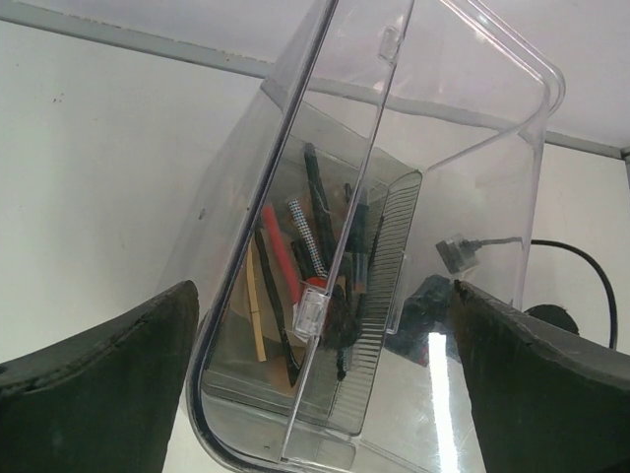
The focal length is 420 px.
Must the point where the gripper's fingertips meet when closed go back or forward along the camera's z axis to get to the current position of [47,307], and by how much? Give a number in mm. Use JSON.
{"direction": "forward", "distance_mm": 245}

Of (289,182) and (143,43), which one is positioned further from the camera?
(143,43)

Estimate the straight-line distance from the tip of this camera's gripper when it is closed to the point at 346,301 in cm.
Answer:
24.8

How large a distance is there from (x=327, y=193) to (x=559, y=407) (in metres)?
0.333

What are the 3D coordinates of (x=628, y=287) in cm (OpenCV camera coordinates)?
(59.9, 9.7, 78.2)

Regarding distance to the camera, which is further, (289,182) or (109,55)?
(109,55)

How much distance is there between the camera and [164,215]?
0.451 metres

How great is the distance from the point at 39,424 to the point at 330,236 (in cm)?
33.0

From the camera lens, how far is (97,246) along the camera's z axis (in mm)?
419

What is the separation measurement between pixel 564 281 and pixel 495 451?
0.710m

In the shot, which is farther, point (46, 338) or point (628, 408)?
point (46, 338)

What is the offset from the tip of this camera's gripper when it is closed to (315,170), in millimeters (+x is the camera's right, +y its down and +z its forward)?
(-2, -80, 251)

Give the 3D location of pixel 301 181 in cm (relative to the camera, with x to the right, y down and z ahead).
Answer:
(-1.2, -5.0, 39.2)

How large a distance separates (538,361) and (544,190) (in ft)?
2.410

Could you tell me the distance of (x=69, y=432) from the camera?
0.076 m

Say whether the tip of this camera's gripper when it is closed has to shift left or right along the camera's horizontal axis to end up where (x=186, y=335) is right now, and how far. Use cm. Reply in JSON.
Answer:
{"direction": "left", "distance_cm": 4.4}

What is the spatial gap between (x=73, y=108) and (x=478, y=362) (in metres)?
0.455

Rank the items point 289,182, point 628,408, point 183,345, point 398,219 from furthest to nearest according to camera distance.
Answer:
1. point 398,219
2. point 289,182
3. point 183,345
4. point 628,408

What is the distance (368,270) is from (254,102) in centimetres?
24.7

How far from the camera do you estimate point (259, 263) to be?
0.361 meters

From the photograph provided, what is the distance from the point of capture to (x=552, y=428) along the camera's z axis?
80 millimetres

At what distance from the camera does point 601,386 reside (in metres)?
0.065

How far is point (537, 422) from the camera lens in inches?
3.36

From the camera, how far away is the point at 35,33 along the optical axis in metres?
0.426

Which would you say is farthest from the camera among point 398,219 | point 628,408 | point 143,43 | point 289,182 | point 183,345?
point 143,43

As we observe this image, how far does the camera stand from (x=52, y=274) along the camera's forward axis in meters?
0.400

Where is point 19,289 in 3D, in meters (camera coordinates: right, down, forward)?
(-0.267, 0.048, 0.387)
